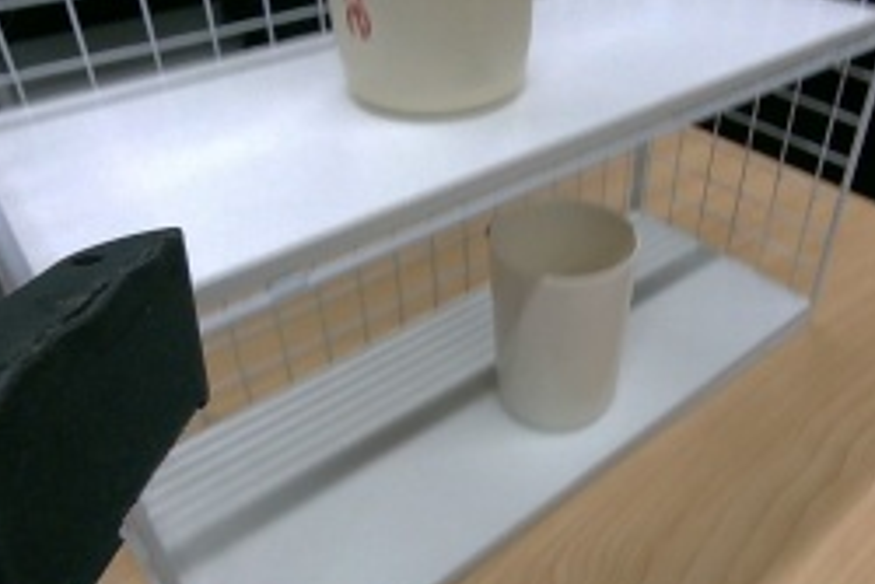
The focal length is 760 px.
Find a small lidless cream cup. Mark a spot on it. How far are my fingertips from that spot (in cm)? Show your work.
Where the fingertips would meet: pixel (586, 286), depth ≈ 11.2 cm
Small lidless cream cup: pixel (561, 312), depth ≈ 34.6 cm
Forward = object depth - fingertip depth = 34.6 - 11.2 = 23.4 cm
Right of the fingertips ≈ 1.0 cm
Down from the fingertips ≈ 1.6 cm
Total distance = √(forward² + right² + down²) = √(23.4² + 1.0² + 1.6²) = 23.5 cm
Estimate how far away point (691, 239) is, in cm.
54.9
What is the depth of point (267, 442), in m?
0.39
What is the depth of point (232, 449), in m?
0.38
